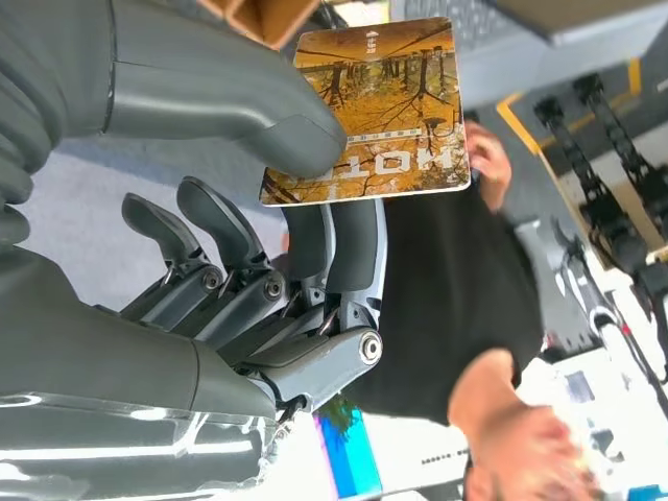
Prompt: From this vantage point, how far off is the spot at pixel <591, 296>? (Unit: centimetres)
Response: about 180.9 centimetres

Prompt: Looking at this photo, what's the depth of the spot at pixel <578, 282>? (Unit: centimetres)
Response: about 186.7 centimetres

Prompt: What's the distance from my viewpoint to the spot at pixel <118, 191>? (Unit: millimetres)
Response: about 1806 millimetres

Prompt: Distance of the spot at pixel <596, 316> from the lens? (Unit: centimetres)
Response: about 171.4 centimetres

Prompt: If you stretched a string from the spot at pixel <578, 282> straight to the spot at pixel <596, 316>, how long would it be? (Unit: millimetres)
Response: about 197 millimetres

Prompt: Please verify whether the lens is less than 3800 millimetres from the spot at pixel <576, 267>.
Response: yes

